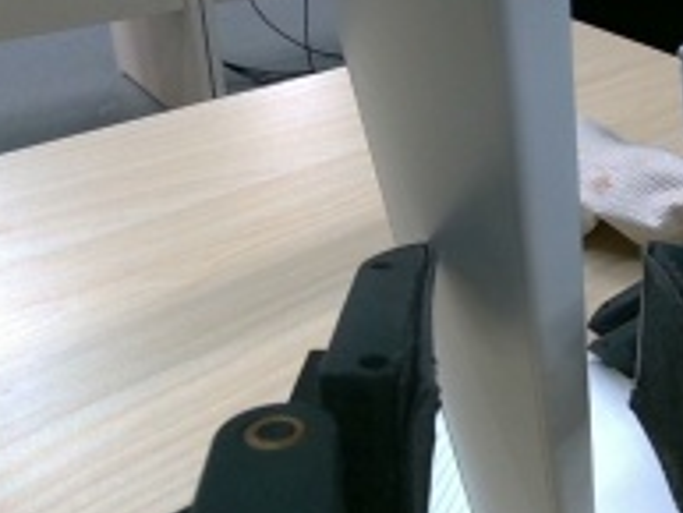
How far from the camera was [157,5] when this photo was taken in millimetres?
1702

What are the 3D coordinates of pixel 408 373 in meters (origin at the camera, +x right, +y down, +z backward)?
(0.007, 0.012, -0.077)

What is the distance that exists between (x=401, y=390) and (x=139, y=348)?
0.283m

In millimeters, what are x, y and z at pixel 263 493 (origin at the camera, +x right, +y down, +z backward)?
(-6, 19, -63)

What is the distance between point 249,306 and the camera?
362 millimetres

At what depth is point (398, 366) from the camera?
75 millimetres

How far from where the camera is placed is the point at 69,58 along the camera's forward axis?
7.866ft

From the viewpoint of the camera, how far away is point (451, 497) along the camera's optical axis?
24.2cm

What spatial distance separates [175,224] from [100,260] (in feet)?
0.137

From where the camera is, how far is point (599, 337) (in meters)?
0.299

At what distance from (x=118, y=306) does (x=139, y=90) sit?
1.948 meters

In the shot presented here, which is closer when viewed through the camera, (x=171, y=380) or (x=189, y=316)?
(x=171, y=380)

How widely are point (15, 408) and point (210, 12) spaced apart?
154.9 centimetres

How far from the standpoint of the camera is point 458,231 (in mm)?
103

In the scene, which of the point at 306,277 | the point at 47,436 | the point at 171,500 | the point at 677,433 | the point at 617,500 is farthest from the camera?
the point at 306,277

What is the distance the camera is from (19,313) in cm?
36.7

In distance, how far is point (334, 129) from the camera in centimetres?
50.6

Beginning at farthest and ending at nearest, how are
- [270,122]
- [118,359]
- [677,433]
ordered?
[270,122]
[118,359]
[677,433]

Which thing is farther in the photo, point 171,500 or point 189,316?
point 189,316

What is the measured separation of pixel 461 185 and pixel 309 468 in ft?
0.140

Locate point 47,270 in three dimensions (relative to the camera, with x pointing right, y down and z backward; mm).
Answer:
(-136, 7, -393)

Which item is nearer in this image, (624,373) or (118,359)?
(624,373)

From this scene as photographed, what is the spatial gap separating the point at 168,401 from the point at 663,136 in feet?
1.167
